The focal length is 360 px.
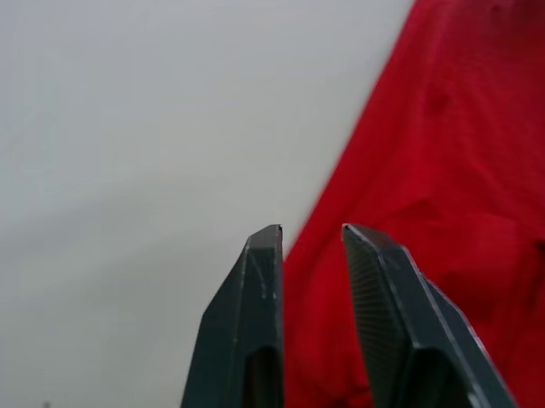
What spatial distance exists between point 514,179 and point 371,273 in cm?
19.6

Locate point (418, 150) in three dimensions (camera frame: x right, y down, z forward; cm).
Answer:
(9.6, -3.5, 23.1)

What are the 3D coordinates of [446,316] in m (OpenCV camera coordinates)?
(0.031, 0.020, 0.062)

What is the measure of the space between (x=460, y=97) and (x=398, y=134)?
2.32 inches

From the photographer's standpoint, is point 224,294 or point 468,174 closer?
point 224,294

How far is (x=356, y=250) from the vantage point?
0.280ft

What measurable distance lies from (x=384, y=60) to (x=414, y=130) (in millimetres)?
84

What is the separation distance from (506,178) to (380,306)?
19.8cm

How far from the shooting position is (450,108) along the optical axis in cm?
24.9

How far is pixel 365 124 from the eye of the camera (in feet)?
0.813

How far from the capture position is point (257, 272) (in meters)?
0.070

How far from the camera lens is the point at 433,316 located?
0.061 meters

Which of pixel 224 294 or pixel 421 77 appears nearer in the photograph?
pixel 224 294

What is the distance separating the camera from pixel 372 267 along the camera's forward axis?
7.4cm

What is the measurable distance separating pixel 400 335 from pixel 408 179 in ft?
0.552

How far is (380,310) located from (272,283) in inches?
0.85

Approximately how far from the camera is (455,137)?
0.234m

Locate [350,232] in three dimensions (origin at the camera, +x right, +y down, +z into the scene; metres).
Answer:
(0.020, 0.007, 0.094)

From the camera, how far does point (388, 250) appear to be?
0.074 meters

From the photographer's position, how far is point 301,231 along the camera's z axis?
0.197 metres

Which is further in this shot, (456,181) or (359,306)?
(456,181)
